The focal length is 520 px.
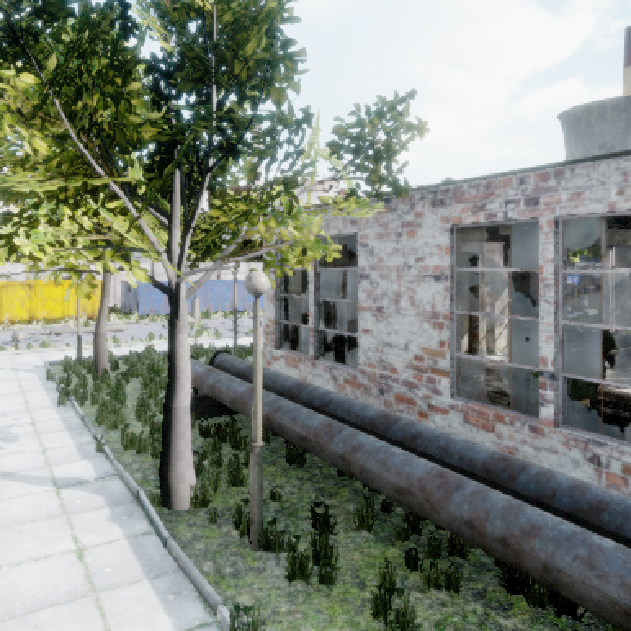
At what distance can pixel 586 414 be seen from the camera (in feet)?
30.2

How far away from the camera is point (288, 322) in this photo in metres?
14.8

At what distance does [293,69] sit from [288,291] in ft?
34.7

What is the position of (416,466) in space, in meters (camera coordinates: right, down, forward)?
(1.10, 1.68, 6.34)

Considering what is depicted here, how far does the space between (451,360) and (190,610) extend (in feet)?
20.6

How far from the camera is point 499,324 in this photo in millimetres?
21452

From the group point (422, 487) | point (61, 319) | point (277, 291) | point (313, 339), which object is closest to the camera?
point (422, 487)

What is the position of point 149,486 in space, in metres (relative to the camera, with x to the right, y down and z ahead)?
(-2.71, 2.72, 8.46)

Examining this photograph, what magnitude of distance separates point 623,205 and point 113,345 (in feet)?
64.3

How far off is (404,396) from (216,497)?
4.51 meters

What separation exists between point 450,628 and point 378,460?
177cm

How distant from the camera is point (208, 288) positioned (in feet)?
117

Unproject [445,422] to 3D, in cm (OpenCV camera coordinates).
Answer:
(231, 191, 1024)

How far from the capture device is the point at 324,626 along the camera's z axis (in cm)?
553

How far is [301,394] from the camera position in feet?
32.6

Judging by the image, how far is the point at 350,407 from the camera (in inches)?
349

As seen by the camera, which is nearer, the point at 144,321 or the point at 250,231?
the point at 250,231

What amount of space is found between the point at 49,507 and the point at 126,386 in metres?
7.64

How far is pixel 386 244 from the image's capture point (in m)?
11.2

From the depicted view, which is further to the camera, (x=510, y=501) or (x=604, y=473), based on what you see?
(x=604, y=473)

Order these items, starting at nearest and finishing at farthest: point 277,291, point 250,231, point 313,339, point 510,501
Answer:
point 510,501
point 250,231
point 313,339
point 277,291

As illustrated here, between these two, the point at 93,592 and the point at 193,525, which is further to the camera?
the point at 193,525

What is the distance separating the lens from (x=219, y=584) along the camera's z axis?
239 inches
